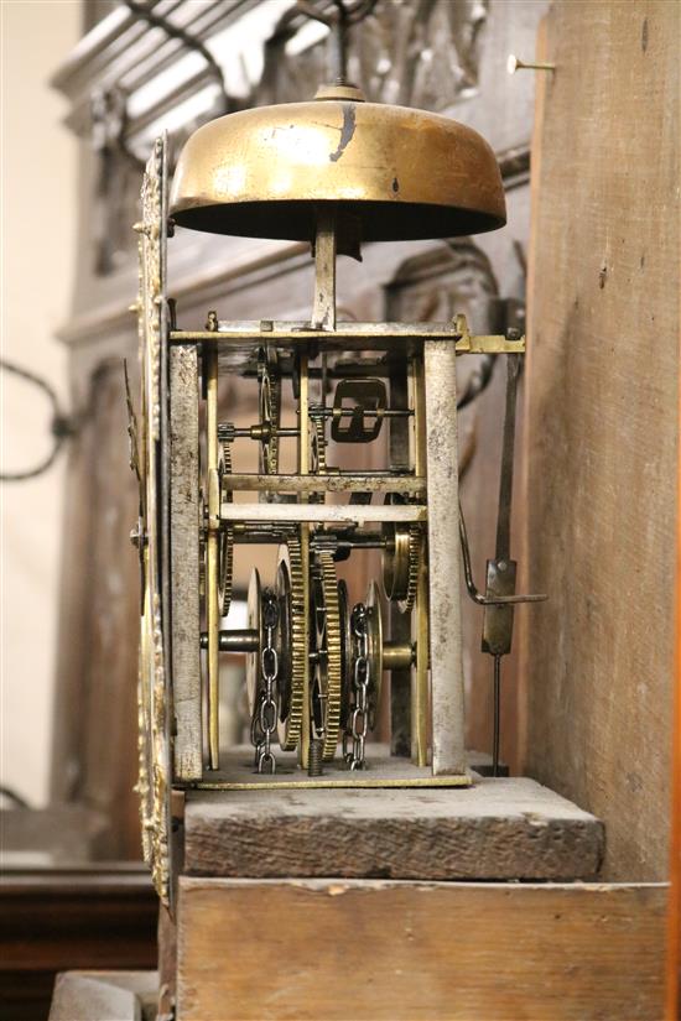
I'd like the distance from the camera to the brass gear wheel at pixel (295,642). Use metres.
0.913
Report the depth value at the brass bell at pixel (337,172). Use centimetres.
89.5
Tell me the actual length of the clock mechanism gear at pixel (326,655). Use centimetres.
8.0
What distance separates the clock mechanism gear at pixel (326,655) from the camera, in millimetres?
923
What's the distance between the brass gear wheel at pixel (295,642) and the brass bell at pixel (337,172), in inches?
7.1
